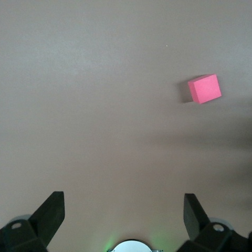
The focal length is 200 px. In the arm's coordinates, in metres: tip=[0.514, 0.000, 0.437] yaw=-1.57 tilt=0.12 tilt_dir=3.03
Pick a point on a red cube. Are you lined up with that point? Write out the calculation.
Red cube: pixel (204, 89)
Going straight down, the gripper lands at: (135, 119)
Offset right in the picture ≈ 0.179 m
Offset up in the picture ≈ 0.083 m
Picture right, in the arm's axes = (cos(yaw), sin(yaw)) = (cos(-1.57), sin(-1.57)) = (0.001, -1.000)
Picture up, in the arm's axes = (-sin(yaw), cos(yaw)) = (1.000, 0.001)
Move = offset right * picture right + offset up * picture up = 0.179 * (0.001, -1.000) + 0.083 * (1.000, 0.001) = (0.083, -0.179) m
Goal = tip + move = (0.514, 0.000) + (0.083, -0.179) = (0.597, -0.179) m
Length of the move = sqrt(0.083^2 + (-0.179)^2) = 0.197 m
Lined up (within 0.02 m)? 0.197 >= 0.02, so no
